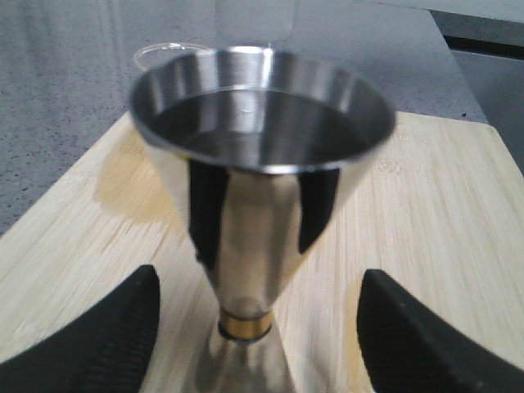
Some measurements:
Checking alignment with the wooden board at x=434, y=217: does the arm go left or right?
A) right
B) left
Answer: A)
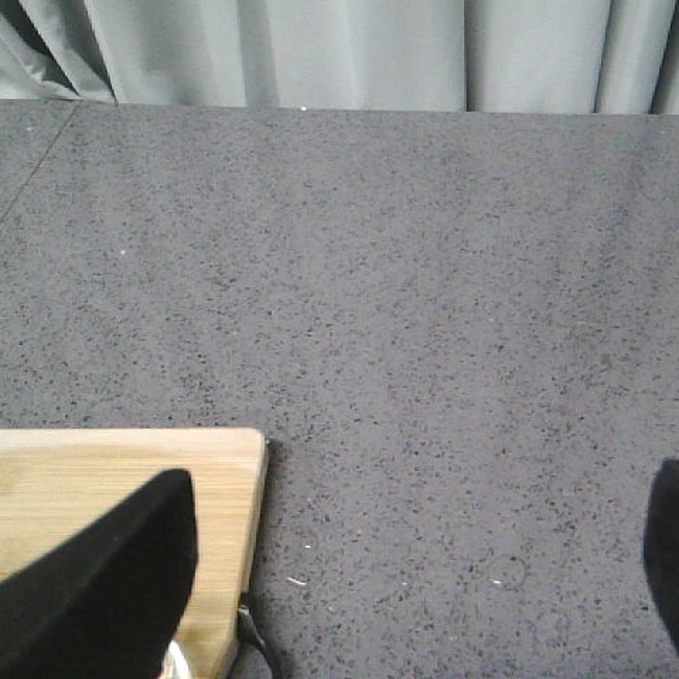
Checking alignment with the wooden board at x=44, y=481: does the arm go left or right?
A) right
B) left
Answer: B)
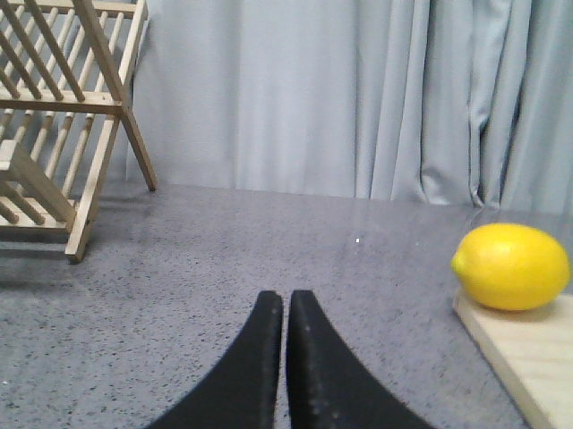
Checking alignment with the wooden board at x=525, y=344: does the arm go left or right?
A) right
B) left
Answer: A)
